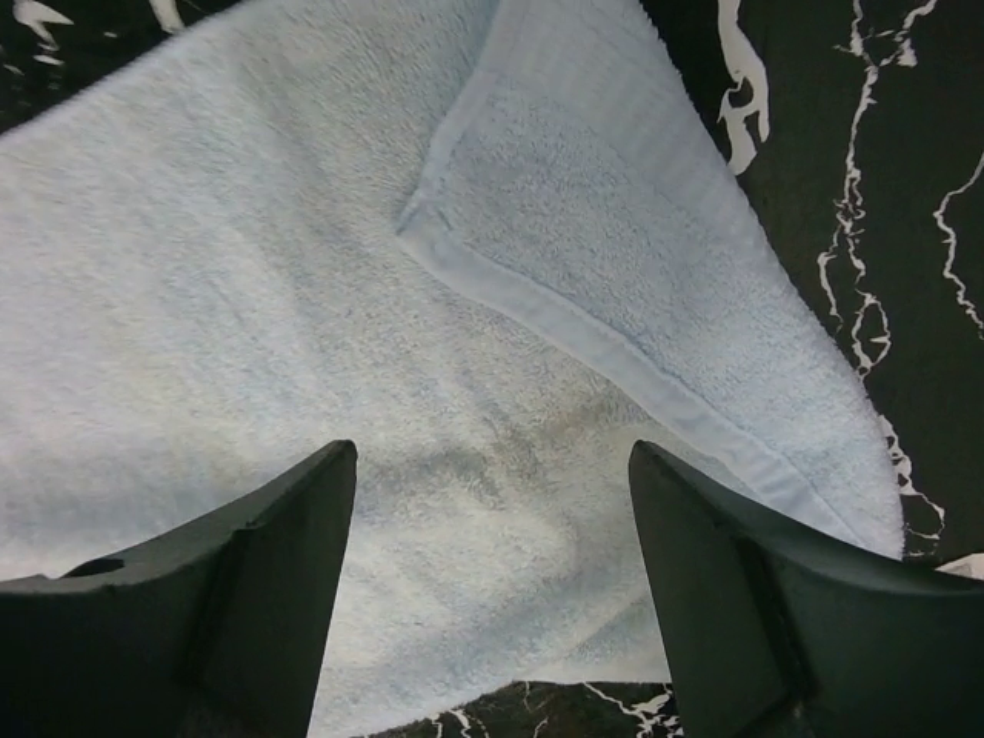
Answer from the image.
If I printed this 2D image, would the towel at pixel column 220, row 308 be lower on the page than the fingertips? No.
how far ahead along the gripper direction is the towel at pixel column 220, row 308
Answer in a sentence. The forward offset of the towel at pixel column 220, row 308 from the gripper's fingertips along the gripper's axis is 6.7cm.
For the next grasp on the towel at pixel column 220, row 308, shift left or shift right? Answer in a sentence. The towel at pixel column 220, row 308 is positioned to the gripper's left.
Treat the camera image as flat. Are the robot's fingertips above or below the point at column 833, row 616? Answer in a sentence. The robot's fingertips appear above the point at column 833, row 616 in the camera image.
